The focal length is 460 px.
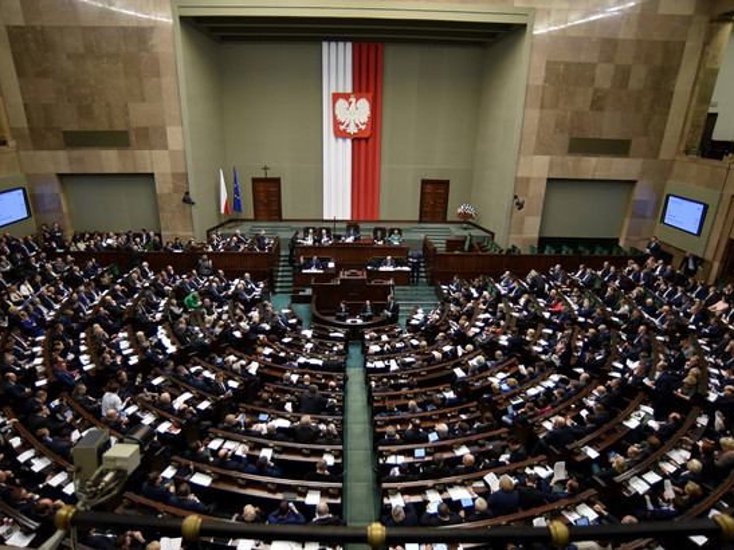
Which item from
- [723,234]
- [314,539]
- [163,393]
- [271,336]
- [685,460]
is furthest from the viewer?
[723,234]

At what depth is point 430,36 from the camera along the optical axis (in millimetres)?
19121

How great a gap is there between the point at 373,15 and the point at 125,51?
9033 mm

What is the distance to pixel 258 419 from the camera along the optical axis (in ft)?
26.5

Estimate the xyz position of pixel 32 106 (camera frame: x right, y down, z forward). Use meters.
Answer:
(-12.38, -6.23, 16.95)

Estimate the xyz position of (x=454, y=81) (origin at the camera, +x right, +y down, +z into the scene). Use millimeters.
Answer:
(3893, -8684, 20899)

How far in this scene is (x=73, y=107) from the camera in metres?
17.0

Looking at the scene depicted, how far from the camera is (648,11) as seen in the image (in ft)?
54.8

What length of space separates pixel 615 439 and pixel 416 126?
16.9 metres

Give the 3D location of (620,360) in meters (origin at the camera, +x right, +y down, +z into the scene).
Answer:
(5.38, 1.81, 9.98)

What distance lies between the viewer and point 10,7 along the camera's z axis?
1604 centimetres

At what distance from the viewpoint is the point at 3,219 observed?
52.5 feet

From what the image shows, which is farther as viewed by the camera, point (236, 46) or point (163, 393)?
point (236, 46)

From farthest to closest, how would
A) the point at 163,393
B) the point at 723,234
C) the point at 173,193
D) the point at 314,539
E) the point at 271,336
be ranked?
the point at 173,193
the point at 723,234
the point at 271,336
the point at 163,393
the point at 314,539

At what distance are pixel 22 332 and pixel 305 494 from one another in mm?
8828

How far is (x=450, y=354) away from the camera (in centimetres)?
1053

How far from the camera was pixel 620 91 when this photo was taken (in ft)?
57.1

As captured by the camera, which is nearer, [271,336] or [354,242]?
[271,336]

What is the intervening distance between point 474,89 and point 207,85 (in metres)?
11.6

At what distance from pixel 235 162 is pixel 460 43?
11348mm

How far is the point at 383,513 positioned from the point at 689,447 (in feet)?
15.3

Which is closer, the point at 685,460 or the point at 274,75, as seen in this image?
the point at 685,460

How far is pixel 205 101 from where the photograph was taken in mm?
18697
